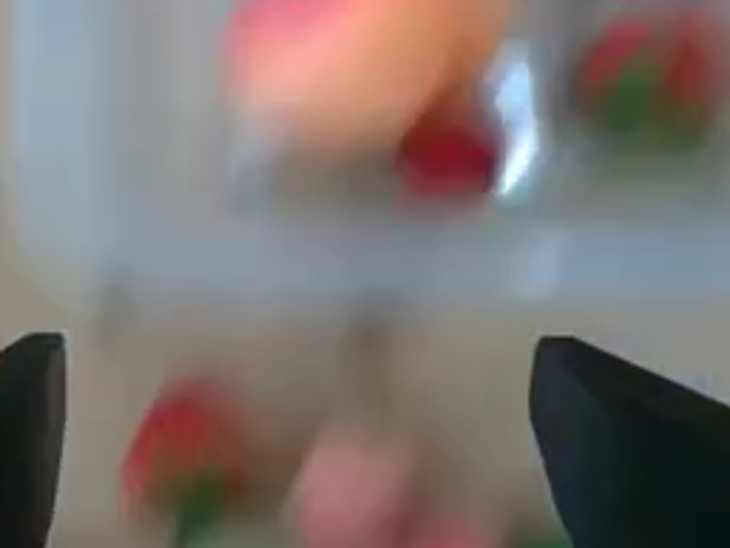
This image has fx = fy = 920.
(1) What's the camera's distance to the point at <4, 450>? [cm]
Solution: The point at <4, 450> sits about 8.1 centimeters away.
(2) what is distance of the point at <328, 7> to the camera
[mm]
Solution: Looks like 223 millimeters.
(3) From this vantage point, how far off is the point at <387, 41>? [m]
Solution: Estimated at 0.221 meters.
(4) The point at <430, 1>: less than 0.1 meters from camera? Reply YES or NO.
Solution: NO
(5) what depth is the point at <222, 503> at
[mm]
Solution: Looks like 246 millimeters.
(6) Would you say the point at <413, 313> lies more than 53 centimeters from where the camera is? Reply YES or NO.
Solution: NO
